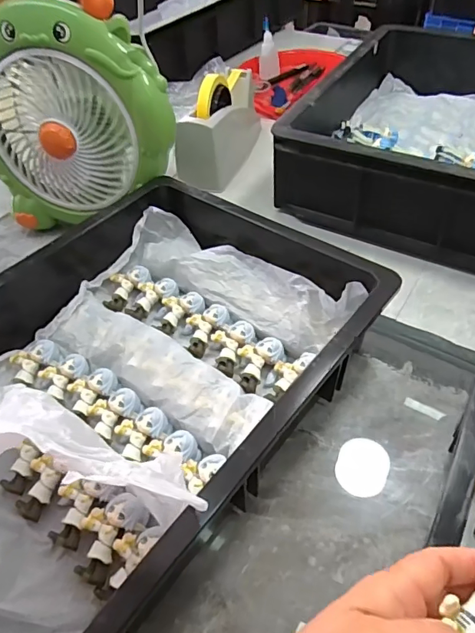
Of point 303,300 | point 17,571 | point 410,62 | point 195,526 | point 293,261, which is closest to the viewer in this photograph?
point 195,526

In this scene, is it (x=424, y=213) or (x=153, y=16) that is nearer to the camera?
(x=424, y=213)

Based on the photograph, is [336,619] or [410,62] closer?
[336,619]

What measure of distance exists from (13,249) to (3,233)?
0.080ft

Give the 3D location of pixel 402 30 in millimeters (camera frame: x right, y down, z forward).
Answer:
(260, -451, 736)

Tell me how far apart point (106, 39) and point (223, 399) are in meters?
0.365

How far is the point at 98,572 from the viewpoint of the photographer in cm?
32.9

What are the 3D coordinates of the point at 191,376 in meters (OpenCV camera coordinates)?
(-0.042, 0.054, 0.419)

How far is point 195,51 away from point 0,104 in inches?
19.57

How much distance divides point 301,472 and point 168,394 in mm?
132

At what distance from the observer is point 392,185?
20.70 inches

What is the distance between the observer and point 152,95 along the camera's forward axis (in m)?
0.488

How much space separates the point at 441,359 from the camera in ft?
1.519

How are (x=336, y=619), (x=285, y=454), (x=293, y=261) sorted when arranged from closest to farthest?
(x=336, y=619), (x=285, y=454), (x=293, y=261)

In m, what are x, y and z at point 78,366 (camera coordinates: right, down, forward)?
(-0.150, 0.047, 0.438)

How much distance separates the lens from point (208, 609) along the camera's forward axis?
1.078ft

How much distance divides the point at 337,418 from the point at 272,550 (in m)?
0.127

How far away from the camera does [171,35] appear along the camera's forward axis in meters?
0.861

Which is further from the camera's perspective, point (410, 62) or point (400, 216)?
point (410, 62)

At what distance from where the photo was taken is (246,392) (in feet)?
1.361

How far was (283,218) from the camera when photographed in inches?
25.04

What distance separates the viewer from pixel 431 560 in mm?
220

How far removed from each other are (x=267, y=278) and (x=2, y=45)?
35.4 centimetres
